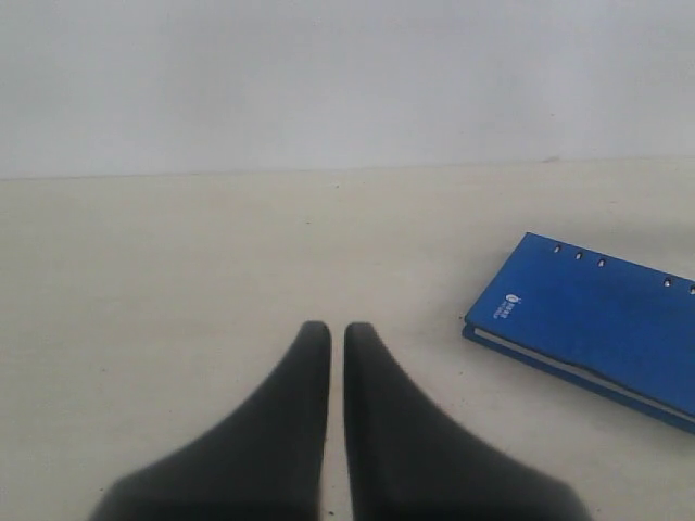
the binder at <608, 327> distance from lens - 41.6 cm
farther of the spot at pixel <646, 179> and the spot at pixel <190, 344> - the spot at pixel <646, 179>
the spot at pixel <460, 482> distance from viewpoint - 5.7 cm
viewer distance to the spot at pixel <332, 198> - 63.1 cm
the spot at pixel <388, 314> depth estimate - 44.4 cm
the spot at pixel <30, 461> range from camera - 31.8 cm
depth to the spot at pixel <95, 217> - 57.8 cm
